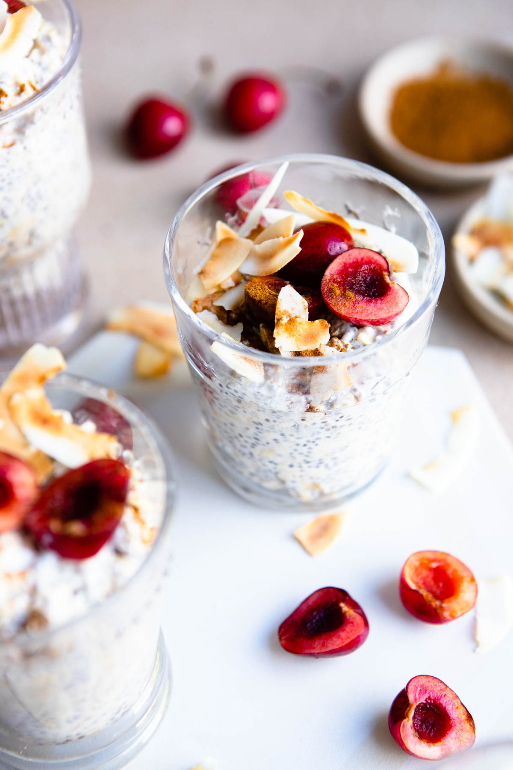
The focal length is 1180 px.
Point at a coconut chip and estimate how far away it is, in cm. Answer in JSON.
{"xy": [57, 431], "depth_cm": 27.9}
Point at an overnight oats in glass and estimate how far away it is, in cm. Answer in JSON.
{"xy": [302, 321], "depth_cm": 31.5}
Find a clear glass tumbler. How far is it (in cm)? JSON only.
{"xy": [314, 394], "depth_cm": 31.1}
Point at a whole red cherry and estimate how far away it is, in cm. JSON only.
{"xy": [156, 128], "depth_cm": 48.9}
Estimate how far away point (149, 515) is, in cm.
27.5
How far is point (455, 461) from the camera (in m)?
0.373
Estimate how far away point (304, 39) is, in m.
0.552
